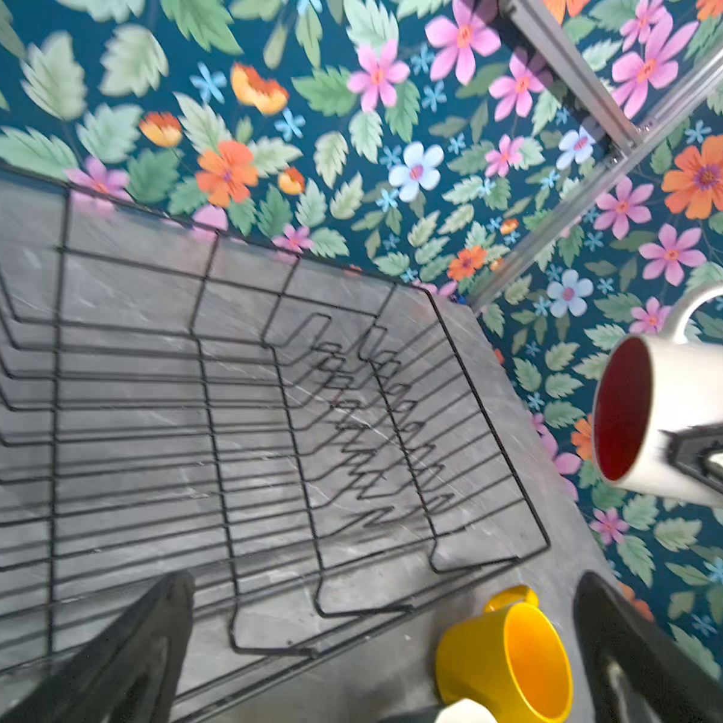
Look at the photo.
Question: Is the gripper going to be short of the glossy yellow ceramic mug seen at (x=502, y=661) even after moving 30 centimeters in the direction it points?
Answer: No.

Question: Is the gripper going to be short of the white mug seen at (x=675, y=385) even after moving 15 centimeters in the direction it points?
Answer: No.

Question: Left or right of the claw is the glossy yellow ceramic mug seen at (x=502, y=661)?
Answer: Right.

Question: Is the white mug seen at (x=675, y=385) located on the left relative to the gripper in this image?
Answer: No.

